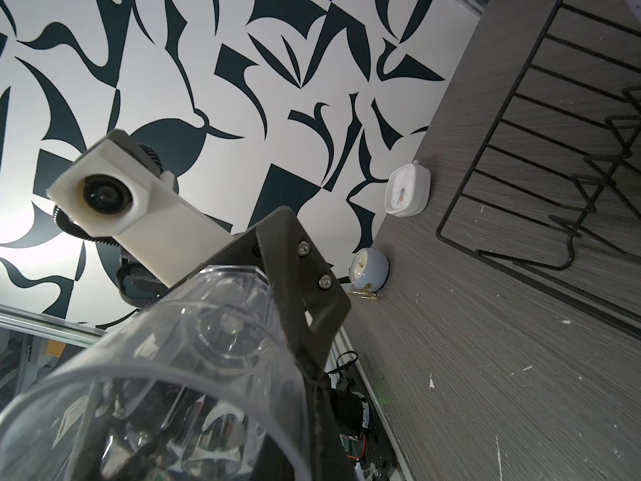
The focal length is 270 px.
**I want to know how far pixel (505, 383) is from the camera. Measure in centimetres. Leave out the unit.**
30.8

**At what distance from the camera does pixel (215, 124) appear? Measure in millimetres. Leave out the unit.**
580

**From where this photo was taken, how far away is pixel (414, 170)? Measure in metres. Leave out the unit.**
0.526

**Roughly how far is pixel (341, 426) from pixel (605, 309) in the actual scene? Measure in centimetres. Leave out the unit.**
36.9

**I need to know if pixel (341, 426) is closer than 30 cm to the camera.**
No

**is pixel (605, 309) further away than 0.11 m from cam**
Yes

